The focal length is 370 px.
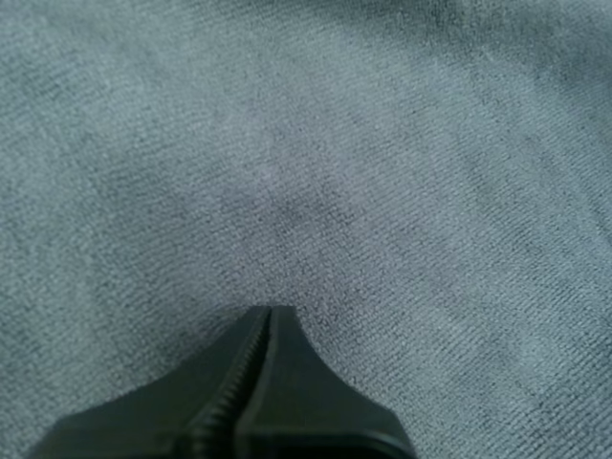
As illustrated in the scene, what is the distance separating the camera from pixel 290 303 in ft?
0.559

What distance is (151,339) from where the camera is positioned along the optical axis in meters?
0.156

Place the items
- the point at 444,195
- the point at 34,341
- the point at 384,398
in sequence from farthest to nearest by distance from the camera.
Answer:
the point at 444,195, the point at 384,398, the point at 34,341

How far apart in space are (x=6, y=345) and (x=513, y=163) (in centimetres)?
25.3

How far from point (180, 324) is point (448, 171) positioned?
0.507ft

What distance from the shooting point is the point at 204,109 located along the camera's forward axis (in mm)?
175

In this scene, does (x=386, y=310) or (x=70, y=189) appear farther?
(x=386, y=310)

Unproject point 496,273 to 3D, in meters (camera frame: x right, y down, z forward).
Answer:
(0.101, 0.027, 0.202)

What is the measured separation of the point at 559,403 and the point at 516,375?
0.031 metres

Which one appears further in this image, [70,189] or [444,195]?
[444,195]

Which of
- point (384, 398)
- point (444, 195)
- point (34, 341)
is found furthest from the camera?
point (444, 195)

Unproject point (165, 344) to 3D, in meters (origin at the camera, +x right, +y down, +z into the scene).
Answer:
(-0.061, 0.051, 0.157)

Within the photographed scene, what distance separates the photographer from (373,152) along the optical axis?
0.633 feet

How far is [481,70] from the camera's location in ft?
0.724

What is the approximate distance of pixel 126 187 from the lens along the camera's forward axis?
16.3cm

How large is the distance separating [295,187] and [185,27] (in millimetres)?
94

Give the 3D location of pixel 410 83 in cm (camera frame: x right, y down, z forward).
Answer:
(5.5, -7.8, 20.7)

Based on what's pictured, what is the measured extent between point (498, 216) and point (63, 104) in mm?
222

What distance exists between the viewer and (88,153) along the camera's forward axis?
16.1cm

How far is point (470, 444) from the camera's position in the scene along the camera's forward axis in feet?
0.609

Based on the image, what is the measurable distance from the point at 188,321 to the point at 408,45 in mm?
187

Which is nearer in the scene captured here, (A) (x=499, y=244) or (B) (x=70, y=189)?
(B) (x=70, y=189)

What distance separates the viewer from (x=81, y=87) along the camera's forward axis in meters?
0.163
